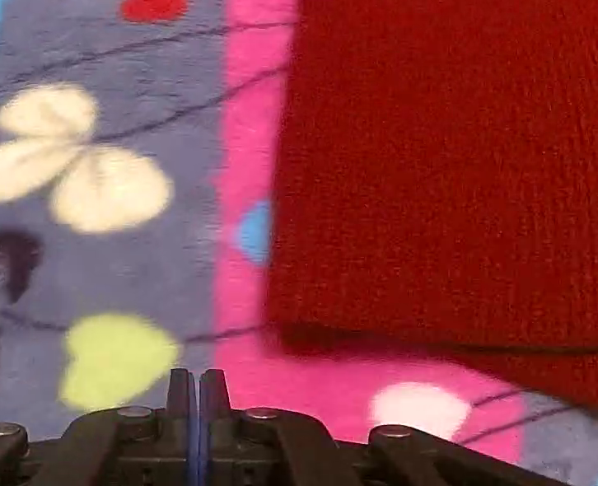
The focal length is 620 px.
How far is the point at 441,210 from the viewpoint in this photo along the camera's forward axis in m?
0.209

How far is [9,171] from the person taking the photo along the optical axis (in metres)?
0.203

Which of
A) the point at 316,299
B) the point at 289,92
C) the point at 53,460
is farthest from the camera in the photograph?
the point at 289,92

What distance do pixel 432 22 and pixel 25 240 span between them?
0.179 metres

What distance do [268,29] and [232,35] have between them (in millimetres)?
15

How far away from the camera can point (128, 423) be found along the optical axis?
0.100m

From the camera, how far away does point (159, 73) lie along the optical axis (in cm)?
22.4

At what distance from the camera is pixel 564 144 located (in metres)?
0.224

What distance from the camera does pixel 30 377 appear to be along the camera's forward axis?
0.597 feet

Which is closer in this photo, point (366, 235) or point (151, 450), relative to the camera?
point (151, 450)

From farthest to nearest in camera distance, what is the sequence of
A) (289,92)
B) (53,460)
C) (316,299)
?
1. (289,92)
2. (316,299)
3. (53,460)

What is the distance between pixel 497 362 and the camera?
0.666 ft

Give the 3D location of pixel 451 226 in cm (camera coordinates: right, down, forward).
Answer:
(5.3, -0.5, 20.8)

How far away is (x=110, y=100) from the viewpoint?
0.217 m

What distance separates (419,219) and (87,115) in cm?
12.5

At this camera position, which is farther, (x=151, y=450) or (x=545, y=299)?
(x=545, y=299)

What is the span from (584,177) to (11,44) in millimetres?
235

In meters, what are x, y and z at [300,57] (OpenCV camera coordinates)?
(0.002, -0.071, 0.230)

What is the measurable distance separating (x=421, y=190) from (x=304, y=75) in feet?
0.204

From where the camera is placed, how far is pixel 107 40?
0.227 m

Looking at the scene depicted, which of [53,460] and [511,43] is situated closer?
[53,460]

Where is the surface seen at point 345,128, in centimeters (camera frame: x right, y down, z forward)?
(1.7, -4.1, 21.8)

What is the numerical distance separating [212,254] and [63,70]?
9.6 centimetres
